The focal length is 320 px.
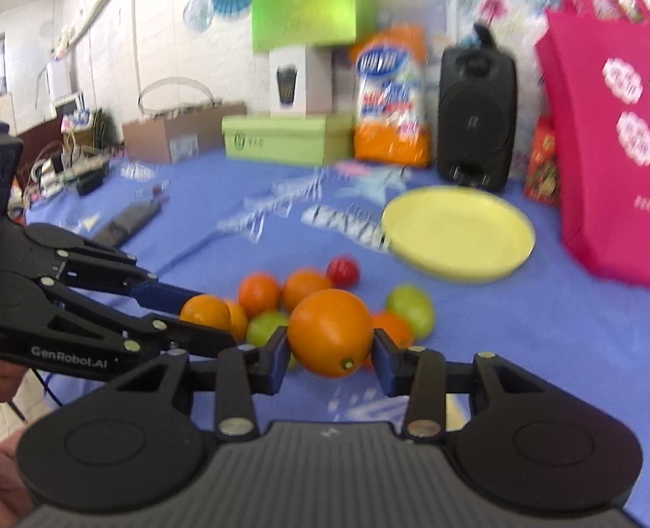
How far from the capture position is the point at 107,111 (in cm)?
131.2

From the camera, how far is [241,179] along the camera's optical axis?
54.2 cm

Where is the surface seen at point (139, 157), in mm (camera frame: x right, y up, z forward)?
(-526, 299, 767)

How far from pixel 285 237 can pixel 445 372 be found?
30.1 cm

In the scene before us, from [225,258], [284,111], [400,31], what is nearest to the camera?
[225,258]

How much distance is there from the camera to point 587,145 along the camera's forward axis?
259 mm

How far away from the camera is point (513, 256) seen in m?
0.30

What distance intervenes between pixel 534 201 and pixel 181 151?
75.1cm

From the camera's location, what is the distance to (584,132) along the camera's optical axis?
10.30 inches

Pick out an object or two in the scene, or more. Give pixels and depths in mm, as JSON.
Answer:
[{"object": "bigger orange", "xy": [330, 331], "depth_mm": 117}]

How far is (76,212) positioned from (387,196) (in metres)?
0.61

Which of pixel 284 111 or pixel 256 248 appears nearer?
pixel 256 248

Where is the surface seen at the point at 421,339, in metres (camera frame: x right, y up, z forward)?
(0.068, -0.054, 0.219)

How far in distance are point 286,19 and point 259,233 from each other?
0.49 m

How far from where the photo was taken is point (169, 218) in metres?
0.44

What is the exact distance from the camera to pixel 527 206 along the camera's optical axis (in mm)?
399

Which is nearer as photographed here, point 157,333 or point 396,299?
point 157,333

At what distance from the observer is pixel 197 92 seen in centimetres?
88.4
